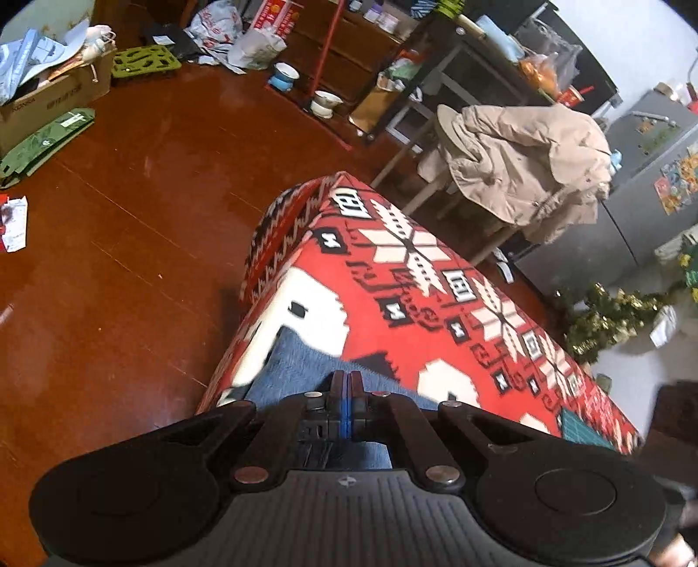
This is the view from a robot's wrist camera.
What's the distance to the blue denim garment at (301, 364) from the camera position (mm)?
160 millimeters
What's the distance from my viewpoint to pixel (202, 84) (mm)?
1000 millimeters
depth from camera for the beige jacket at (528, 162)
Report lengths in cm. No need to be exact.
75 centimeters
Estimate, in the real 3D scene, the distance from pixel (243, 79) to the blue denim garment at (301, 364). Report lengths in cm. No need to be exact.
151 centimeters
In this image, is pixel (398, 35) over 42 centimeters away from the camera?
yes
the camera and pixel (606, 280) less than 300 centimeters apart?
yes
